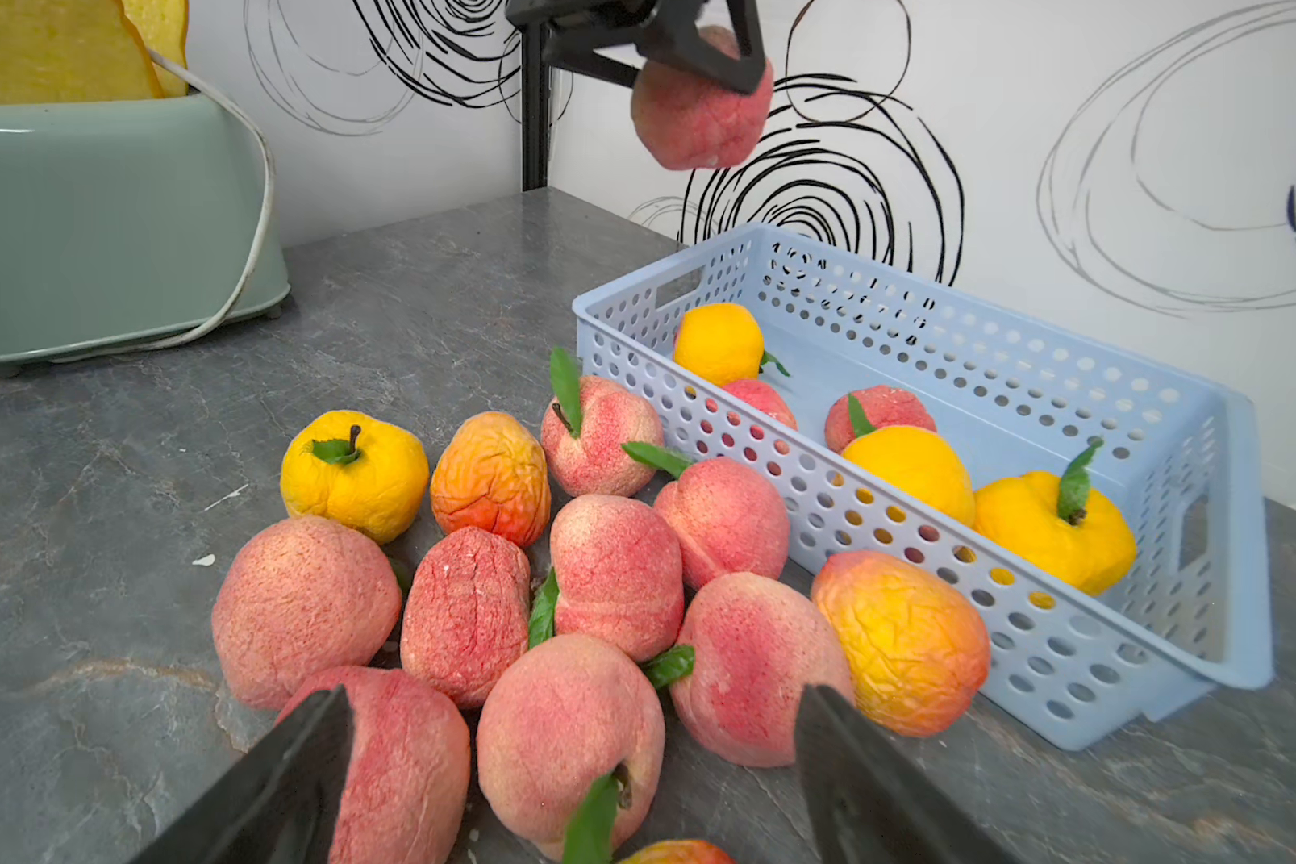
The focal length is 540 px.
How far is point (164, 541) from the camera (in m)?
0.302
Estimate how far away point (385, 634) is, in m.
0.238
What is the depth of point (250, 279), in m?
0.441
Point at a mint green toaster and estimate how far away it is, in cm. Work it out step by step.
Pixel: (51, 215)
Opposite edges: (47, 360), (56, 105)
Apparent span = √((56 - 47)² + (360 - 105)²) = 255 px
Physical span ≈ 16.5 cm
Depth = focal length × physical span / apparent span = 540 × 16.5 / 255 = 34.9 cm
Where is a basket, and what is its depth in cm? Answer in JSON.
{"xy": [1072, 658], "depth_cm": 22.3}
